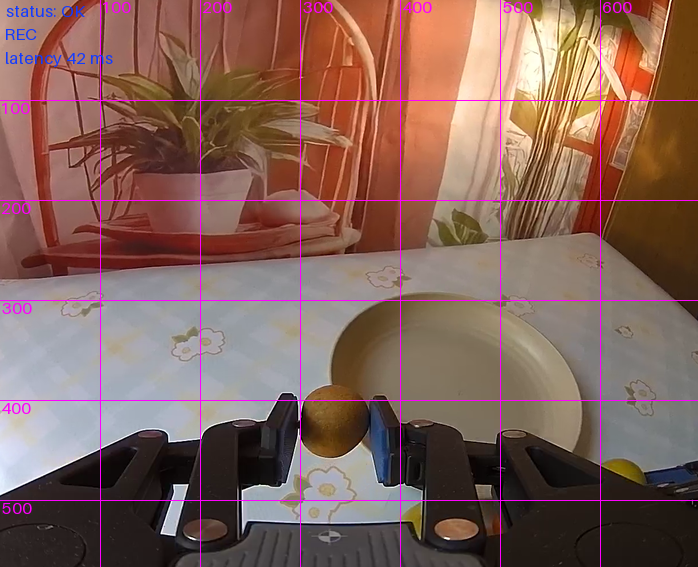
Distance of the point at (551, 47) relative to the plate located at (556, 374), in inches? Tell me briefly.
About 17.3 inches apart.

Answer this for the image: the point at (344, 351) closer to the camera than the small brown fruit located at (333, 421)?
no

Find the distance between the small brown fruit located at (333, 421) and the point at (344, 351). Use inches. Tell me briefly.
7.4 inches

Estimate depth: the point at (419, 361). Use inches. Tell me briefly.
Roughly 13.3 inches from the viewpoint.

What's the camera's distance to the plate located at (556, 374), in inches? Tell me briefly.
Maybe 12.3 inches.

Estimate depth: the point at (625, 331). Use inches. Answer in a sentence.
That's 16.0 inches.

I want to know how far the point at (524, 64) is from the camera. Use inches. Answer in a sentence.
The camera is 18.9 inches from the point at (524, 64).

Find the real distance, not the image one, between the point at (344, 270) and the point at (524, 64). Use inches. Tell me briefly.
14.7 inches

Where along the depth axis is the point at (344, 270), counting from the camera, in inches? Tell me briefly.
About 17.6 inches from the camera.

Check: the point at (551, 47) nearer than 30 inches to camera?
yes

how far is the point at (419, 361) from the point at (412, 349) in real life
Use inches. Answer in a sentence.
I'd say 0.6 inches.

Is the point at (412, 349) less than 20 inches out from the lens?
yes

